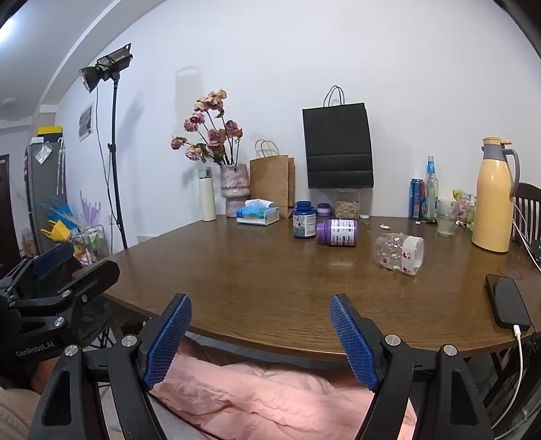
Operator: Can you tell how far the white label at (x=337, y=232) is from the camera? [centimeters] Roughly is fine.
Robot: 51
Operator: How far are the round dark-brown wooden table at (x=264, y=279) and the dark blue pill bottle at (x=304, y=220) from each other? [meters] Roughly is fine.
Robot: 0.26
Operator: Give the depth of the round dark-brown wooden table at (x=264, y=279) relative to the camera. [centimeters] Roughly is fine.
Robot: 38
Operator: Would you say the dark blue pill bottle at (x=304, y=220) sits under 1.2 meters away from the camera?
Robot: Yes.
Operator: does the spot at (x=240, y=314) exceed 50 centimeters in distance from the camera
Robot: No.
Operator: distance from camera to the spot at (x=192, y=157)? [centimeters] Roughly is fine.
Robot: 88
